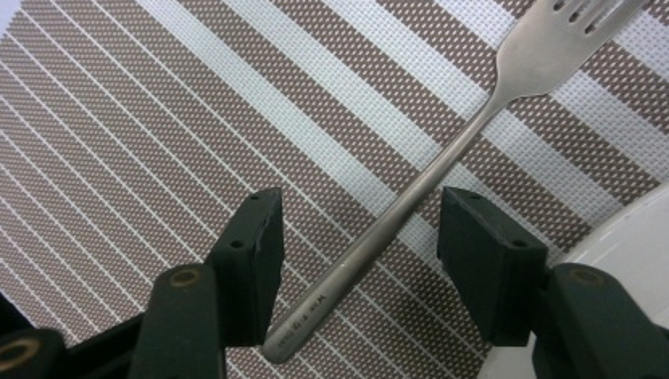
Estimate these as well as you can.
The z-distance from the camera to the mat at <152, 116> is 15.1 cm.
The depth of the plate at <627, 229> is 8.2 cm.
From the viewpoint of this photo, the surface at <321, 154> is 13.7 cm away.
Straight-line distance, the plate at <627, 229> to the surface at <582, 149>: 4.3 cm.
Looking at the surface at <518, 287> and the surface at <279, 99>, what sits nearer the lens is the surface at <518, 287>.
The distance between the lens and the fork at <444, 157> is 12.4 cm.
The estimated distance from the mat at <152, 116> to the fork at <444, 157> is 12.3 cm.
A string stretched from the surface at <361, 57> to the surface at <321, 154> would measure 3.9 cm.
